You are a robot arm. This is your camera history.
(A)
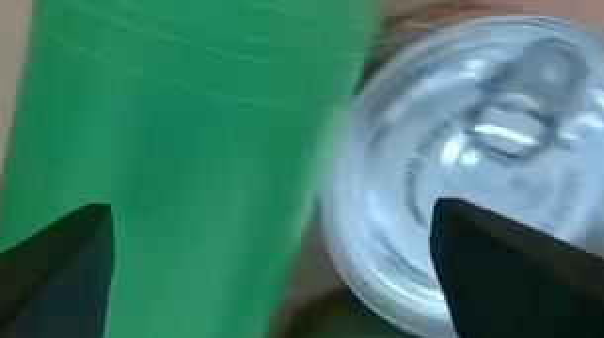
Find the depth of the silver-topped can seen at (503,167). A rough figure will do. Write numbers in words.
seven inches
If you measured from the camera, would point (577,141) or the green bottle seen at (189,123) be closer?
the green bottle seen at (189,123)
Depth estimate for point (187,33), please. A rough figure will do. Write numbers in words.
four inches
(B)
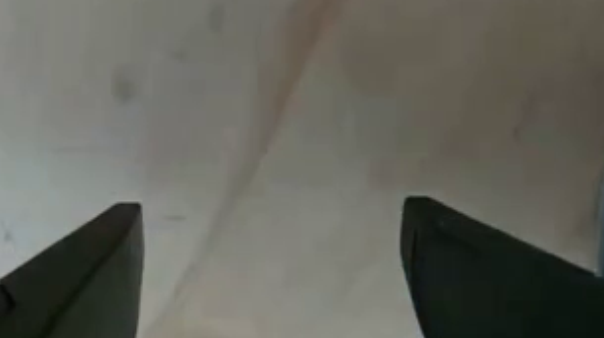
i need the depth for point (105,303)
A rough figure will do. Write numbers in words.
three inches
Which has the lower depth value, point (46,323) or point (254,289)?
point (46,323)
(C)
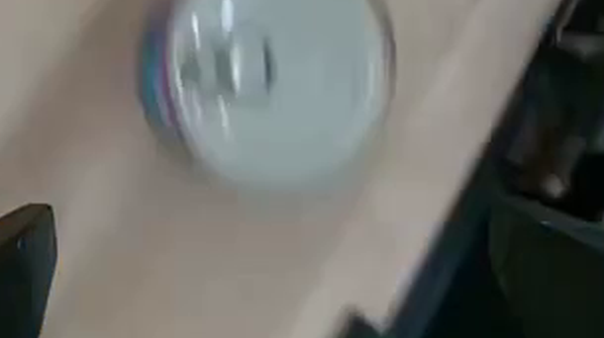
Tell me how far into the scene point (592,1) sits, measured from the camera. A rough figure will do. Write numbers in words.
fourteen inches
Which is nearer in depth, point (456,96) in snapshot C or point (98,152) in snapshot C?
point (98,152) in snapshot C
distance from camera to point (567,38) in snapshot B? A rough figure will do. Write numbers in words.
four inches
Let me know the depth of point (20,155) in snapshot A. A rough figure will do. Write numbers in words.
five inches
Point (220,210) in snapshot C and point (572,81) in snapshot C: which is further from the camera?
point (572,81) in snapshot C
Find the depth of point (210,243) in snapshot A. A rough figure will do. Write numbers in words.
five inches
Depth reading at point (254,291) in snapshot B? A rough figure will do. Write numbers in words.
five inches
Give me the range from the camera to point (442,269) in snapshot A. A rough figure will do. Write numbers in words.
four inches
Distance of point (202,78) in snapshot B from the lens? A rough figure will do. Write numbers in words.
four inches
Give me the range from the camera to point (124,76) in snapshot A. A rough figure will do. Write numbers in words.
five inches
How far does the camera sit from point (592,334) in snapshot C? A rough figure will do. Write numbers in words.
four inches
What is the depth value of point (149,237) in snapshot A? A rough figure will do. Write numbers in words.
five inches
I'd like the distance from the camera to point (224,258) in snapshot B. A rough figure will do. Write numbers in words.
five inches
